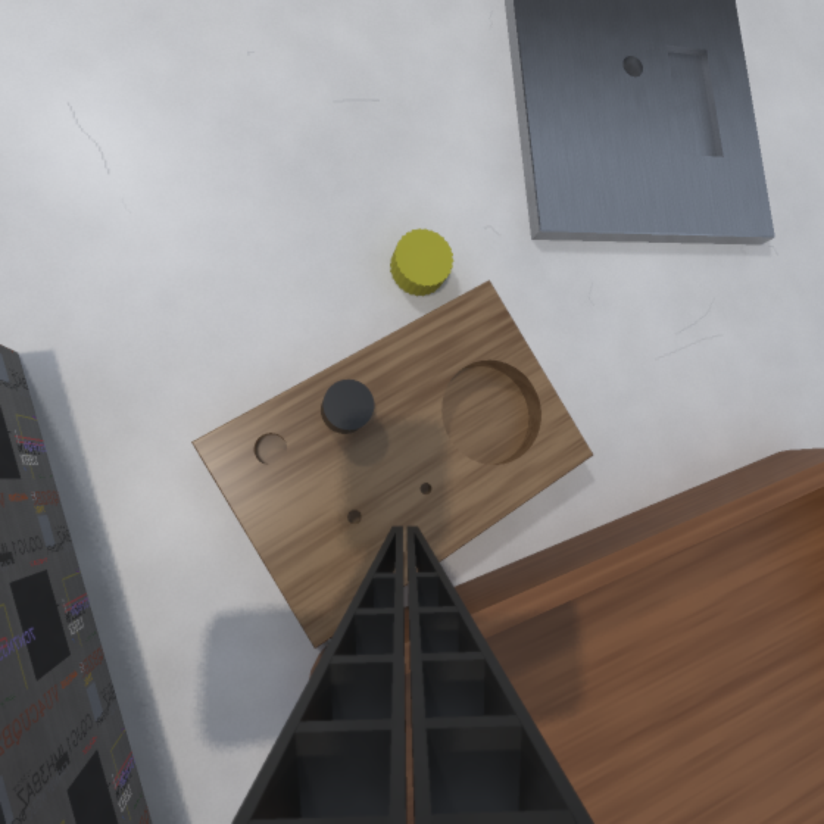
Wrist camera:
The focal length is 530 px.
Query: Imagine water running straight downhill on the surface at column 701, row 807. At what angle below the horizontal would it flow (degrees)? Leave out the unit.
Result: 0
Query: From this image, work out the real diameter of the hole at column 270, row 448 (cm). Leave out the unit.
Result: 1.1
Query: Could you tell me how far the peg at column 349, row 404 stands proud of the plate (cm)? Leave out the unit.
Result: 1.4
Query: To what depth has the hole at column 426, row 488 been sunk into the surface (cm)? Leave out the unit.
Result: 0.4
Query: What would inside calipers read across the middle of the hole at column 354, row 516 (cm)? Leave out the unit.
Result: 0.5
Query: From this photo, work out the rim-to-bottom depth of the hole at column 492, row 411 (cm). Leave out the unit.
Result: 1.1
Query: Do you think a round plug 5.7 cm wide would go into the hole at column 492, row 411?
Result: no
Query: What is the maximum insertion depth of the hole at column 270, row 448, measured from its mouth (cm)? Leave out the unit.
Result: 0.6
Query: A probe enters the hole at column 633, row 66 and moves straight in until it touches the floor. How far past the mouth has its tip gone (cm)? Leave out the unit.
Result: 0.7
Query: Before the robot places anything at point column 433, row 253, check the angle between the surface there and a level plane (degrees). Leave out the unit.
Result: 0
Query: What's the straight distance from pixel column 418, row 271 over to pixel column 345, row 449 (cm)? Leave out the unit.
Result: 7.1
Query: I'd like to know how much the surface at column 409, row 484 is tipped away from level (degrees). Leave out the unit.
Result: 0
